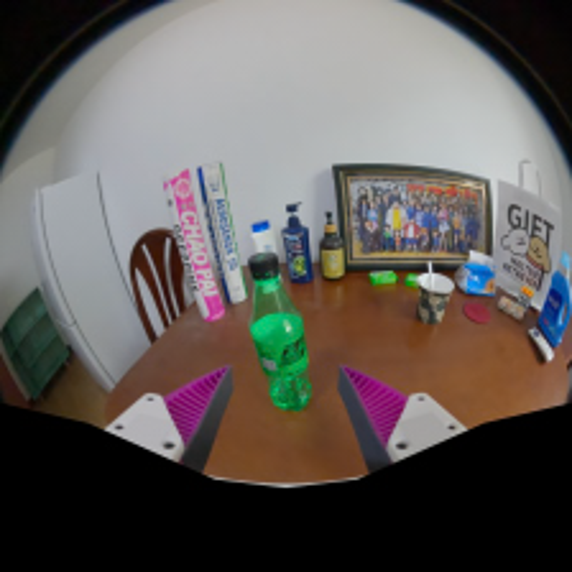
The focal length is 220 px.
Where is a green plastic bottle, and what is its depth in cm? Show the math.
Position in the image: (277, 328)
Opposite edges: (251, 336), (302, 328)
Size in pixels = √((302 - 251)² + (336 - 328)²) = 52 px
True size ≈ 5.7 cm
Depth = focal length · true size / size in pixels = 220 · 5.7 / 52 = 24.1 cm
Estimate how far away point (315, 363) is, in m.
0.403
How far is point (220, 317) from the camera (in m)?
0.585
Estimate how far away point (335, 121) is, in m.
0.583
